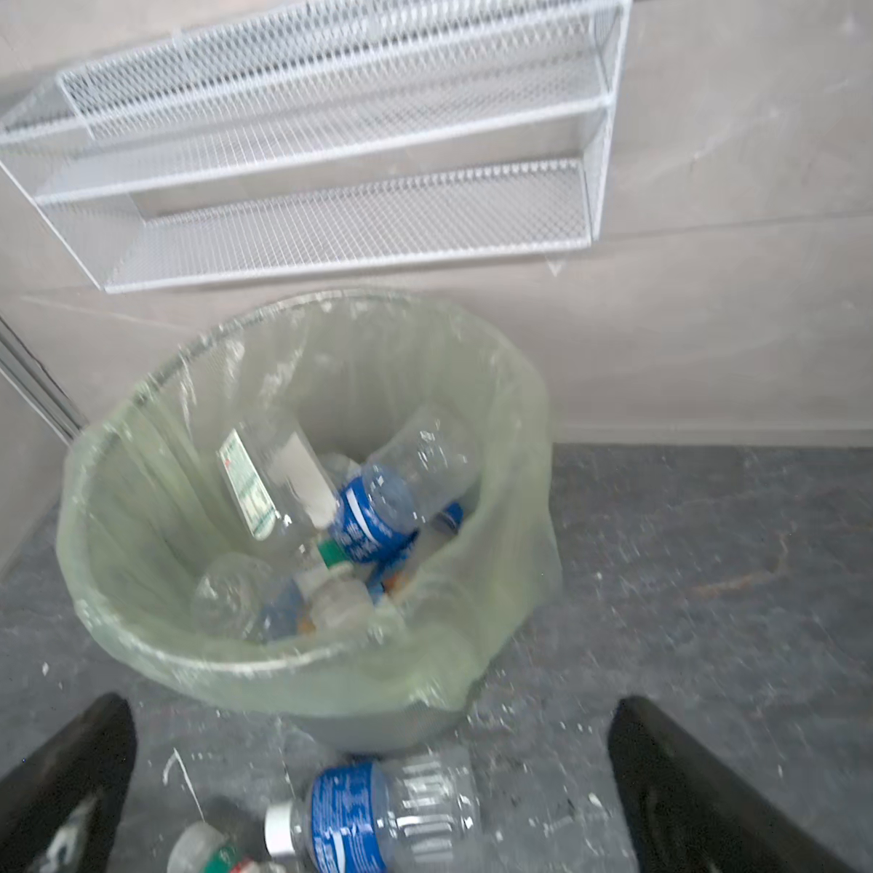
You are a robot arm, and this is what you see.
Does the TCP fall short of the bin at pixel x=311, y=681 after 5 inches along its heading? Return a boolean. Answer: false
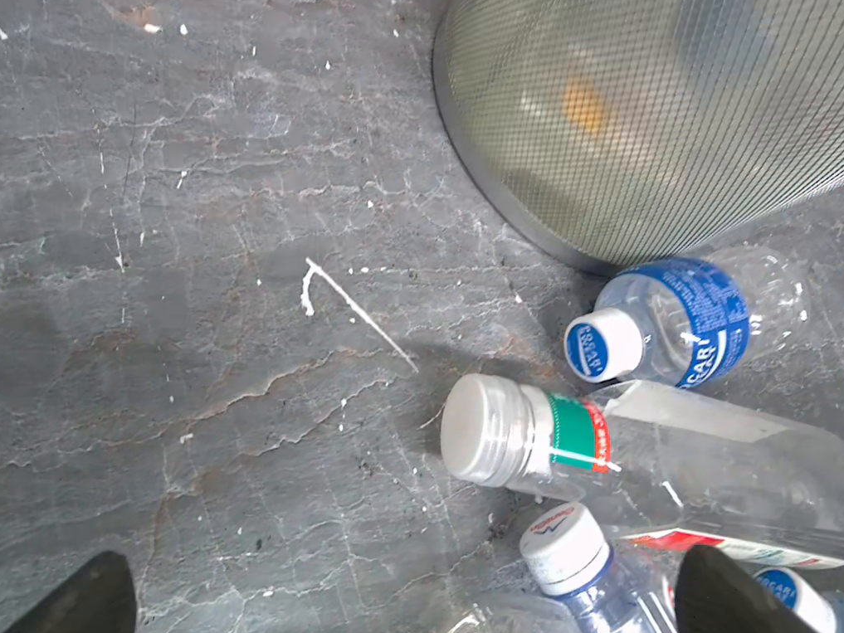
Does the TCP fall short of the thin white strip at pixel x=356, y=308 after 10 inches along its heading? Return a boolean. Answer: false
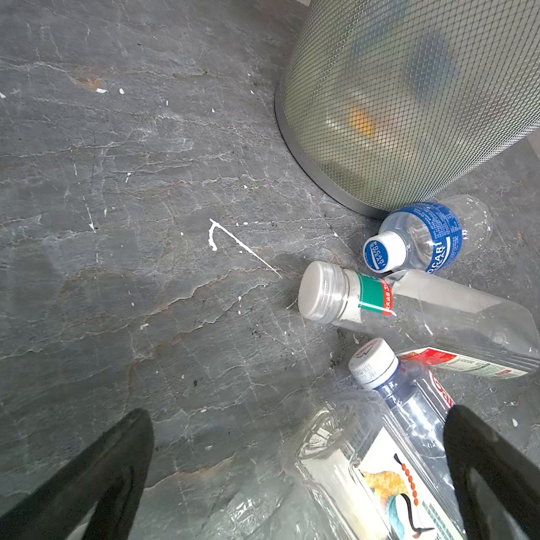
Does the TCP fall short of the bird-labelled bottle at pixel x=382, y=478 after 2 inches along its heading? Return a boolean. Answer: false
